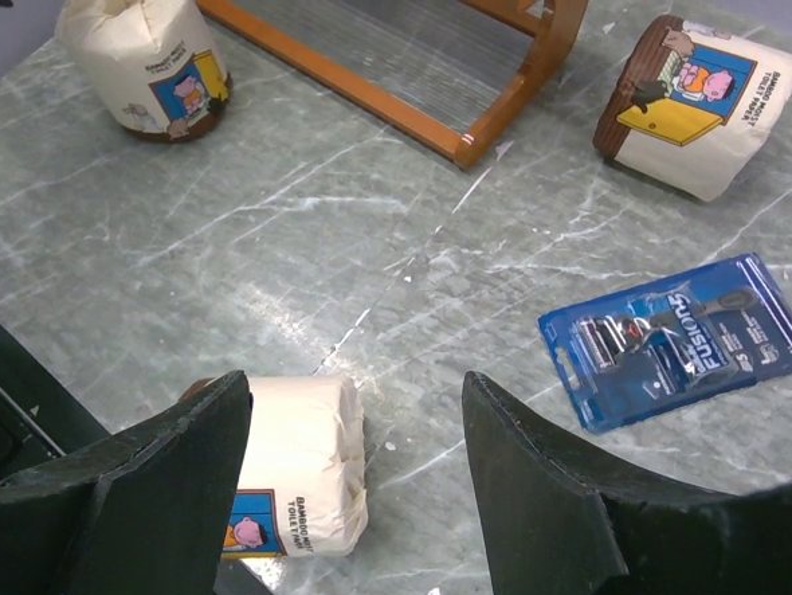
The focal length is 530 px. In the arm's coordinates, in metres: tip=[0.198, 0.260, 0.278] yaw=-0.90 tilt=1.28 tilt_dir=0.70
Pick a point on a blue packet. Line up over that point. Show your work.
Blue packet: at (640, 352)
Spot straight below the gripper: (400, 482)
Offset right in the picture: about 0.190 m
Offset up in the picture: about 0.094 m
Picture right, in the arm's axes = (cos(yaw), sin(yaw)) = (cos(-0.90), sin(-0.90)) = (0.622, -0.783)
Picture up, in the arm's axes = (-sin(yaw), cos(yaw)) = (0.783, 0.622)
Move = offset right * picture right + offset up * picture up = 0.190 * (0.622, -0.783) + 0.094 * (0.783, 0.622) = (0.192, -0.090) m
New position = tip + move = (0.198, 0.260) + (0.192, -0.090) = (0.390, 0.170) m
Distance to move = sqrt(0.192^2 + (-0.090)^2) = 0.212 m
Lined up already (within 0.02 m)? 0.212 >= 0.02, so no
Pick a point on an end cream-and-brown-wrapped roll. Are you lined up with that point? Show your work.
End cream-and-brown-wrapped roll: at (701, 94)
Spot straight below the gripper: (400, 482)
Offset right in the picture: about 0.234 m
Offset up in the picture: about 0.264 m
Picture right, in the arm's axes = (cos(yaw), sin(yaw)) = (cos(-0.90), sin(-0.90)) = (0.622, -0.783)
Picture up, in the arm's axes = (-sin(yaw), cos(yaw)) = (0.783, 0.622)
Move = offset right * picture right + offset up * picture up = 0.234 * (0.622, -0.783) + 0.264 * (0.783, 0.622) = (0.352, -0.019) m
New position = tip + move = (0.198, 0.260) + (0.352, -0.019) = (0.550, 0.241) m
Distance to move = sqrt(0.352^2 + (-0.019)^2) = 0.353 m
Lined up (within 0.02 m)? 0.353 >= 0.02, so no
